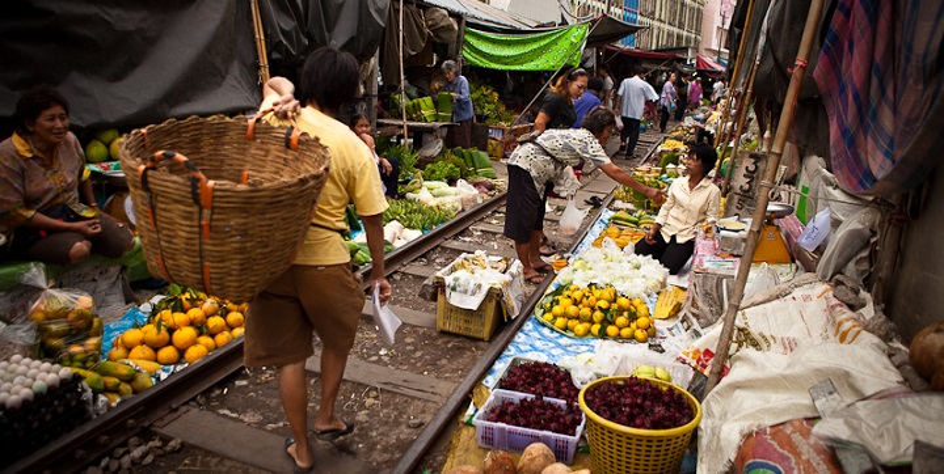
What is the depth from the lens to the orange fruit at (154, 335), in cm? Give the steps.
Opposite edges: (143, 337), (170, 337)
True span parallel to the image plane ≈ 19.8 cm
Apparent span = 170 - 143 = 27 px
Focal length ≈ 610 px
Distance = focal length · true span / apparent span = 610 · 19.8 / 27 = 447.3 cm
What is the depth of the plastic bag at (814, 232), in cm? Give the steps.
Opposite edges: (829, 209), (799, 246)
True span parallel to the image plane ≈ 36.9 cm
Apparent span = √((829 - 799)² + (246 - 209)²) = 48 px
Distance = focal length · true span / apparent span = 610 · 36.9 / 48 = 468.9 cm
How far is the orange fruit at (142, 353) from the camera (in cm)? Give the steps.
Opposite edges: (128, 353), (156, 355)
True span parallel to the image plane ≈ 19.5 cm
Apparent span = √((156 - 128)² + (355 - 353)²) = 28 px
Distance = focal length · true span / apparent span = 610 · 19.5 / 28 = 424.8 cm
